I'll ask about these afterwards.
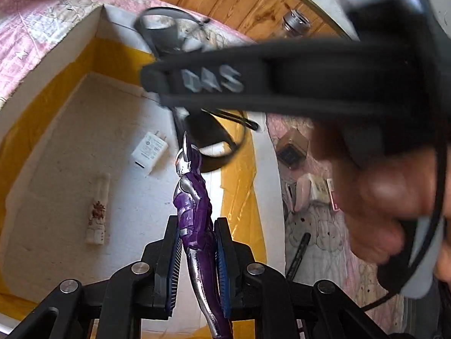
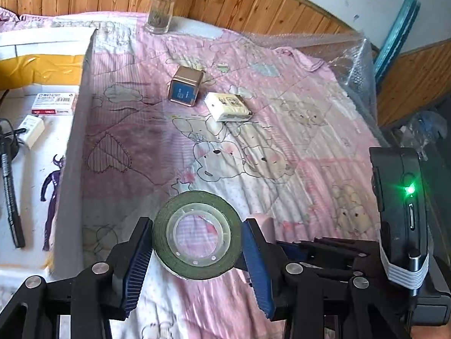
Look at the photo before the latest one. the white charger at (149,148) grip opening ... 0.03 meters.
